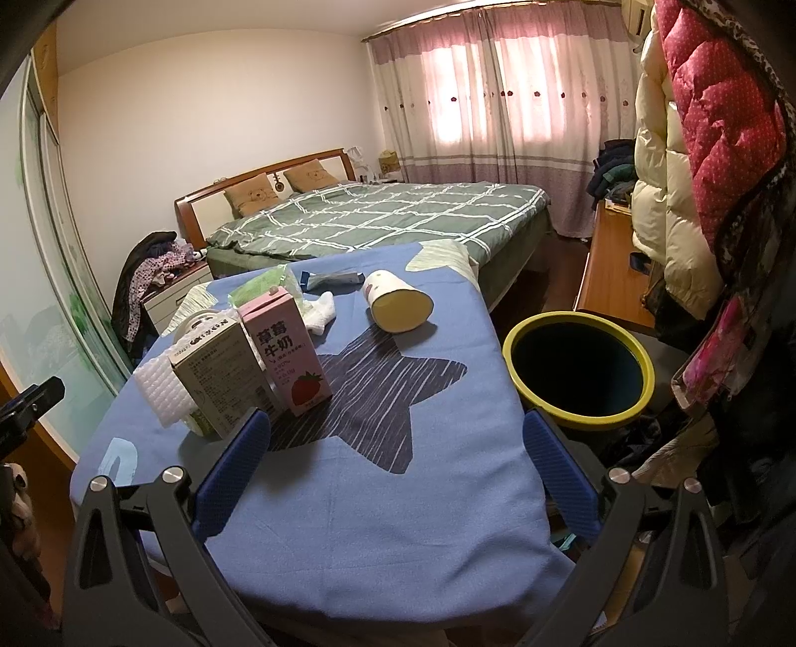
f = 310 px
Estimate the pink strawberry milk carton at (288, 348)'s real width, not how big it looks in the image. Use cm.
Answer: around 4.9 cm
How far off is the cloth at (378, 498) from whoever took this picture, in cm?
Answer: around 21.7 cm
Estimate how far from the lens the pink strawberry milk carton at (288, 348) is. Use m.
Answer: around 0.267 m
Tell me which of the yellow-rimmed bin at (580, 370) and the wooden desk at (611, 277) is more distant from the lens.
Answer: the wooden desk
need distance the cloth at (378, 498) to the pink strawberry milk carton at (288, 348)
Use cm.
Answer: around 15.3 cm
